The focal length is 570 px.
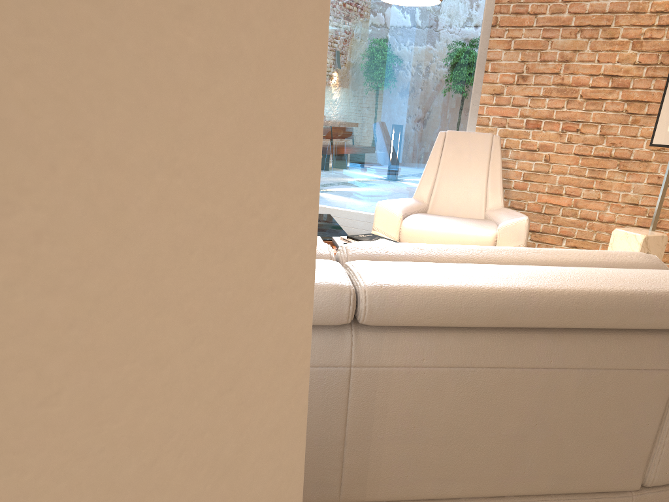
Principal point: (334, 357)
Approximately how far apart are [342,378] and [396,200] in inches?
121

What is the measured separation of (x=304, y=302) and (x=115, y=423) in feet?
0.95

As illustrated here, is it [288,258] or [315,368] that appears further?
[315,368]

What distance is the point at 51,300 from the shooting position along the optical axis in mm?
408

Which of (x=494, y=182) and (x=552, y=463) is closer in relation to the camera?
(x=552, y=463)

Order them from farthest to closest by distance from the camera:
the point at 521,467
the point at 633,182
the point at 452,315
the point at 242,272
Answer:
the point at 633,182 → the point at 521,467 → the point at 452,315 → the point at 242,272

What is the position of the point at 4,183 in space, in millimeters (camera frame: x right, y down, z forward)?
(-208, -109, 358)

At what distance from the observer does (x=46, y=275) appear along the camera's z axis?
1.31ft

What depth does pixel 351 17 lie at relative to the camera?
479 cm

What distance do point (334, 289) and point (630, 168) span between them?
3741mm

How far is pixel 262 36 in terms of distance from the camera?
521 mm

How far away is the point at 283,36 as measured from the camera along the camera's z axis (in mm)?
545

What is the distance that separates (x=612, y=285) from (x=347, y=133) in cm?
433

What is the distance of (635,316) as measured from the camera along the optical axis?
4.06 feet

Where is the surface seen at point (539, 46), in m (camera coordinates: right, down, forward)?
(1.46, -2.21, 4.06)

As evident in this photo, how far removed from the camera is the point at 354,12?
15.6 ft

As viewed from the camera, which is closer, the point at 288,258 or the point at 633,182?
the point at 288,258

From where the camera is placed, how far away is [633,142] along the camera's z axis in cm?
394

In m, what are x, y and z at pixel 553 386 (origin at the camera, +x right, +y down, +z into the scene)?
(0.49, 0.07, 1.29)

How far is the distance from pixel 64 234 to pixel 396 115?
4.91 m

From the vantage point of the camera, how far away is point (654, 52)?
12.2 ft

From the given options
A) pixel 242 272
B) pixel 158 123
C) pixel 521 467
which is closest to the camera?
pixel 158 123

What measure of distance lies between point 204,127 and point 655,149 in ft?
14.1
